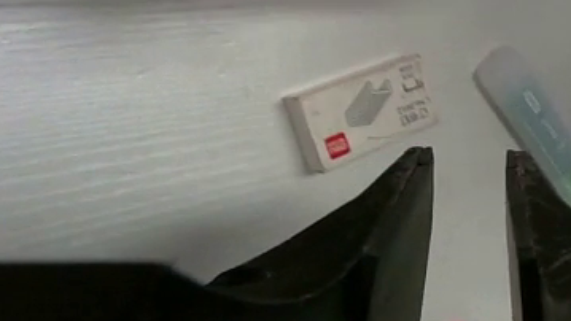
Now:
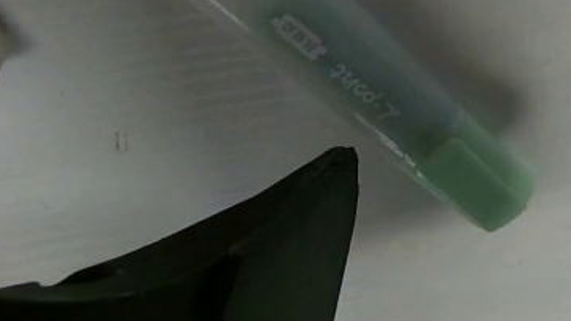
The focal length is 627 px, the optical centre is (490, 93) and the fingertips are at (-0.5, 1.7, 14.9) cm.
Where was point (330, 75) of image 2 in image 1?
[541, 122]
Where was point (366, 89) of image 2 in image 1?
[554, 132]
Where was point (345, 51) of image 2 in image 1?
[548, 113]
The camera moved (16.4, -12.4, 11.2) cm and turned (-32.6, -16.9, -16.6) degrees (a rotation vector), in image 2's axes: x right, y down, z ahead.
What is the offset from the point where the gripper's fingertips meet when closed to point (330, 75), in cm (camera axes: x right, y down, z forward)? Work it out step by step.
Same point in image 1: (541, 122)
Lens distortion: small
Without the rotation = (541, 122) rotated by (32.6, 16.9, 16.6) degrees = (811, -228)
Disparity in x = 811 - 330 = 481 px
Pixels from centre = 811 - 490 = 321 px
Depth = (focal length * move right - pixels from centre * move ahead) / disparity = (627 * 16.4 - 321 * 11.2) / 481 = (10282.8 - 3595.2) / 481 = 6687.6 / 481 = 13.9 cm
Right of the camera = (x - centre x) * depth / focal length = (330 - 490) * 13.9 / 627 = -3.5 cm
Down from the camera = (y - centre y) * depth / focal length = (75 - 93) * 13.9 / 627 = -0.4 cm
Offset = (right, down, depth) - fingertips = (-3.5, -0.4, 13.9) - (-0.5, 1.7, 14.9) = (-3.0, -2.1, -1.0) cm
Between the fingers? no
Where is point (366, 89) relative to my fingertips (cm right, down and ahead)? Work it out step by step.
Same point in image 1: (554, 132)
Lens distortion: small
Without the rotation = (554, 132) rotated by (32.6, 16.9, 16.6) degrees = (821, -211)
Disparity in x = 821 - 366 = 455 px
Pixels from centre = 821 - 490 = 331 px
Depth = (focal length * move right - pixels from centre * move ahead) / disparity = (627 * 16.4 - 331 * 11.2) / 455 = (10282.8 - 3707.2) / 455 = 6575.6 / 455 = 14.5 cm
Right of the camera = (x - centre x) * depth / focal length = (366 - 490) * 14.5 / 627 = -2.9 cm
Down from the camera = (y - centre y) * depth / focal length = (89 - 93) * 14.5 / 627 = -0.1 cm
Offset = (right, down, depth) - fingertips = (-2.9, -0.1, 14.5) - (-0.5, 1.7, 14.9) = (-2.4, -1.8, -0.4) cm
Between the fingers? maybe
